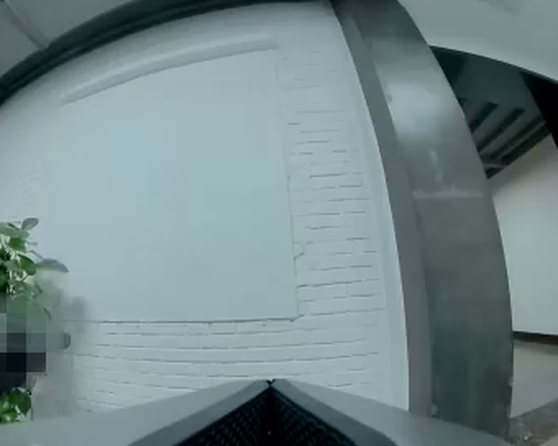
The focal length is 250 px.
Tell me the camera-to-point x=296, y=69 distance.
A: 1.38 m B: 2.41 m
A

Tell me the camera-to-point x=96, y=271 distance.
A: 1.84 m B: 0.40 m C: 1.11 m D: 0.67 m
C

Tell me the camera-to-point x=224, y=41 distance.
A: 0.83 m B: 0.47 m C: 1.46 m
C

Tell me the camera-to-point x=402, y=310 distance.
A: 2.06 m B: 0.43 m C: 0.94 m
C

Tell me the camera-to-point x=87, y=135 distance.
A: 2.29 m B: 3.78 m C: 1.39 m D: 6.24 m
C

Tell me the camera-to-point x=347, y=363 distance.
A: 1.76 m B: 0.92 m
B

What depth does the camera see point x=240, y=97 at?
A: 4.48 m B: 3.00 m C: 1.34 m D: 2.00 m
C

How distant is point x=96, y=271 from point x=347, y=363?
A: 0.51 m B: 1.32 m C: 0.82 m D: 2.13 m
B

